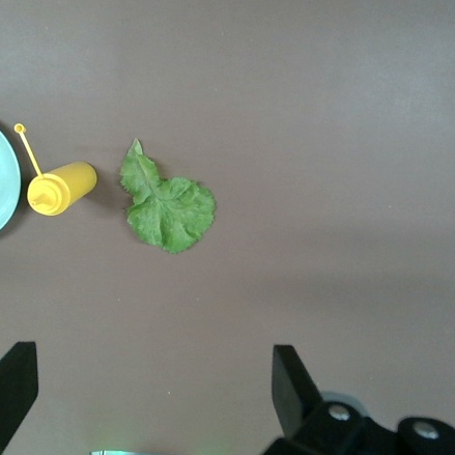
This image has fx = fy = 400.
[request] Robot, is the yellow squeeze bottle at (54, 190) under 0.6 meters from your finger tips? Write 1 for yes and 0 for no.
[reply] 1
[request] Robot, is the green lettuce leaf at (172, 211) under 0.6 meters from your finger tips? Write 1 for yes and 0 for no.
[reply] 1
